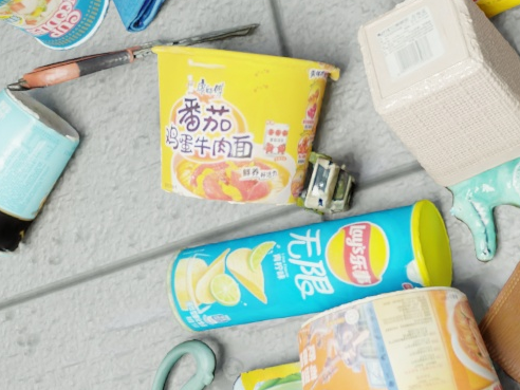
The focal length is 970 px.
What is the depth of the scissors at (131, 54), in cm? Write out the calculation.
Edge pixels: (7, 85), (257, 24)
Actual size parallel to the image plane: about 21.7 cm
Size in the image = sqrt((257 - 7)^2 + (85 - 24)^2) = 257 px
Depth = focal length * actual size / size in the image = 970 * 21.7 / 257 = 81.9 cm
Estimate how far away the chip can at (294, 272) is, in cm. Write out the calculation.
Edge pixels: (169, 297), (449, 240)
Actual size parallel to the image plane: about 21.6 cm
Size in the image = sqrt((449 - 169)^2 + (297 - 240)^2) = 286 px
Depth = focal length * actual size / size in the image = 970 * 21.6 / 286 = 73.3 cm
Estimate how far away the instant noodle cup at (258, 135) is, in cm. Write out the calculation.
Edge pixels: (159, 76), (340, 76)
Actual size parallel to the image plane: about 13.8 cm
Size in the image = 340 - 159 = 181 px
Depth = focal length * actual size / size in the image = 970 * 13.8 / 181 = 74.0 cm
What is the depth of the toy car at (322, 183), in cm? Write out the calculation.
Edge pixels: (336, 160), (319, 214)
Actual size parallel to the image plane: about 4.2 cm
Size in the image = sqrt((336 - 319)^2 + (214 - 160)^2) = 57 px
Depth = focal length * actual size / size in the image = 970 * 4.2 / 57 = 71.5 cm
